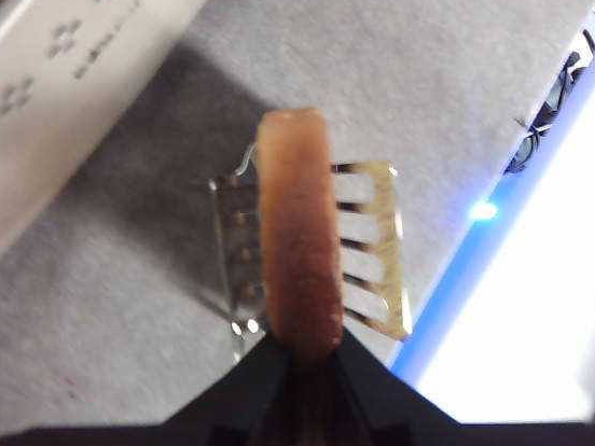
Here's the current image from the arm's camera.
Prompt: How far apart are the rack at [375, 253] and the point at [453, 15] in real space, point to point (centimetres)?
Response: 14.7 centimeters

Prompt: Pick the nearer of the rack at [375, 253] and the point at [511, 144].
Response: the rack at [375, 253]

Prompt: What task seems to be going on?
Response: The gripper seems to be placing a crust-like piece into a metal rack or lifting it out.

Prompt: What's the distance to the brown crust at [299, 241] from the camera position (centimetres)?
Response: 10.1 centimeters

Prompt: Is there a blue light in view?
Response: Yes, on the right side.

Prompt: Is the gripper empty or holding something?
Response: The gripper is holding an orange-brown strip.

